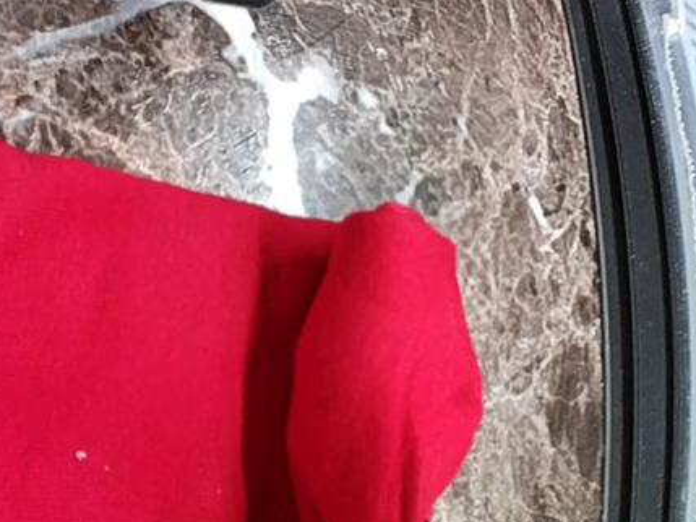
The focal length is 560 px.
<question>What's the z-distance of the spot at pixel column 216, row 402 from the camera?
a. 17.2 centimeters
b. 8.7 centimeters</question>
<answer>b</answer>
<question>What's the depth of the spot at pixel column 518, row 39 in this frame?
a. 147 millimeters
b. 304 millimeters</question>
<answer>a</answer>
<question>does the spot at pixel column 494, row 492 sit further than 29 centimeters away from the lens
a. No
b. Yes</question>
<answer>a</answer>
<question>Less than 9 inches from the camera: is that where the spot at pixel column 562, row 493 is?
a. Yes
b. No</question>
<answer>a</answer>
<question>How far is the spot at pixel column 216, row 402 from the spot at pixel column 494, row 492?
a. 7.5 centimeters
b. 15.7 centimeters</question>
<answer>a</answer>
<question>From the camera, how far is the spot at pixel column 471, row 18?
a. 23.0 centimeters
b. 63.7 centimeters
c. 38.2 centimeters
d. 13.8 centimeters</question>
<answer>d</answer>
